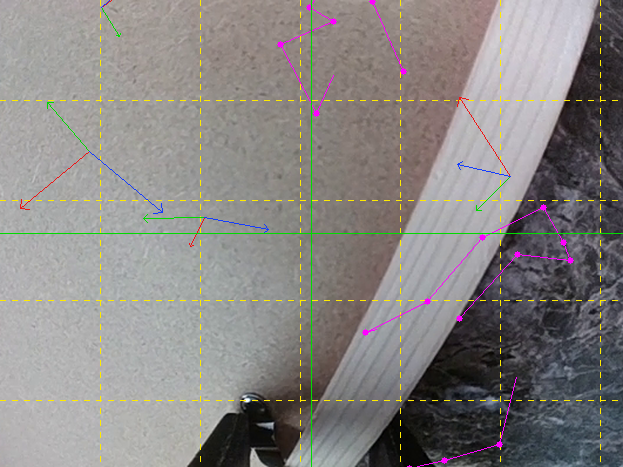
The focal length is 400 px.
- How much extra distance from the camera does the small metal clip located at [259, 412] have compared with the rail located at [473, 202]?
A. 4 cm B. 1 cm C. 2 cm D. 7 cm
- A. 4 cm
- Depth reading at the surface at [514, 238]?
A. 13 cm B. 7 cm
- B. 7 cm
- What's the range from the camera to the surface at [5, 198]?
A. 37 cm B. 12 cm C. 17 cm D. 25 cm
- B. 12 cm
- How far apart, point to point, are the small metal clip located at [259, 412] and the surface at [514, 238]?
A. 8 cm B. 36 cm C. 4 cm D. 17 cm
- A. 8 cm
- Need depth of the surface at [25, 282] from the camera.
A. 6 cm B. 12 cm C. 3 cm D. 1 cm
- B. 12 cm
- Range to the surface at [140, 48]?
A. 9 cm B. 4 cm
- A. 9 cm
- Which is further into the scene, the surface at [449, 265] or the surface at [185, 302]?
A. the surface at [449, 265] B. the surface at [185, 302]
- B. the surface at [185, 302]
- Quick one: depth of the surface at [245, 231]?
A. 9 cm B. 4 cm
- A. 9 cm
